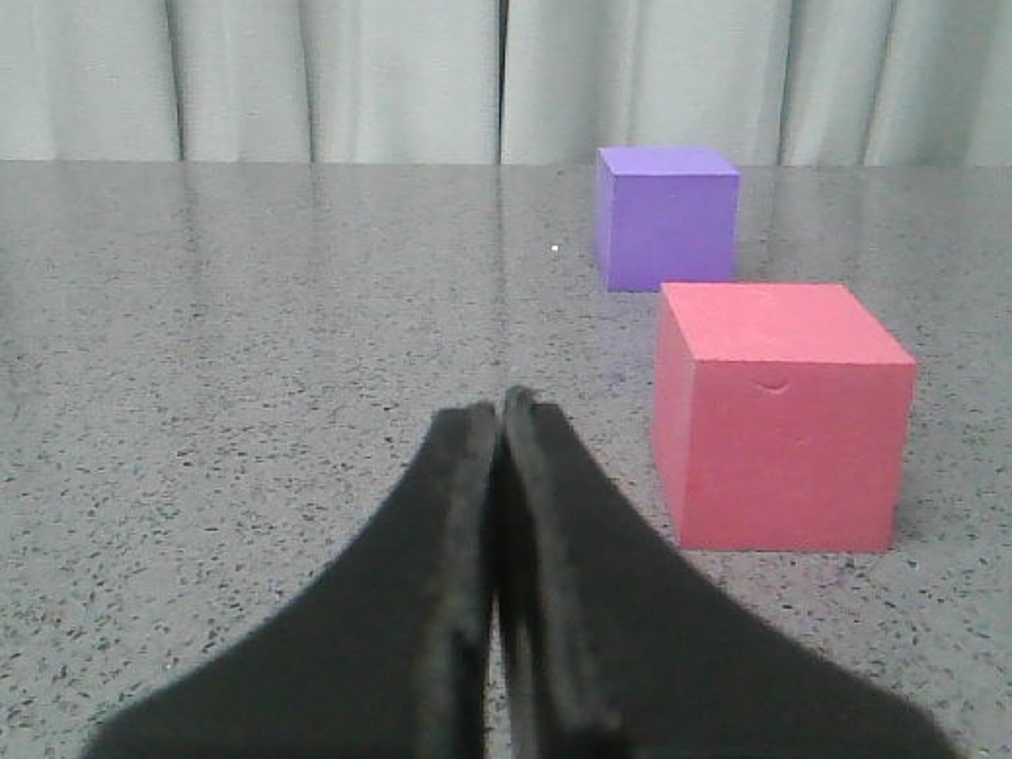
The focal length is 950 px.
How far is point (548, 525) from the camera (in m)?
0.087
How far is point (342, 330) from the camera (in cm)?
42.3
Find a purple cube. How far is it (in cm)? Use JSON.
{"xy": [665, 201], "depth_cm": 45.5}
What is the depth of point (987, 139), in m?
0.735
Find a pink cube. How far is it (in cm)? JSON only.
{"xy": [782, 383], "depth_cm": 25.7}
